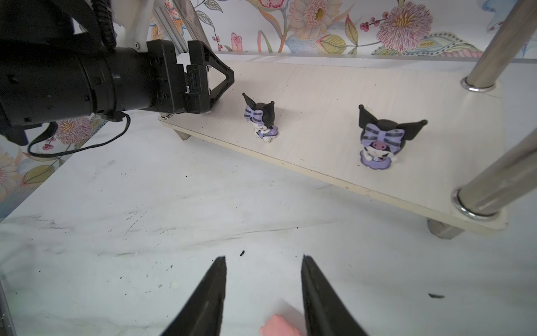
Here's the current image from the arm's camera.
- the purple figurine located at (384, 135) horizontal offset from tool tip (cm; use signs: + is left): -11.2
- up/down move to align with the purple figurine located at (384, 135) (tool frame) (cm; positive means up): 2.9
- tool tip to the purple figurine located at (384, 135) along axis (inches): 3.7
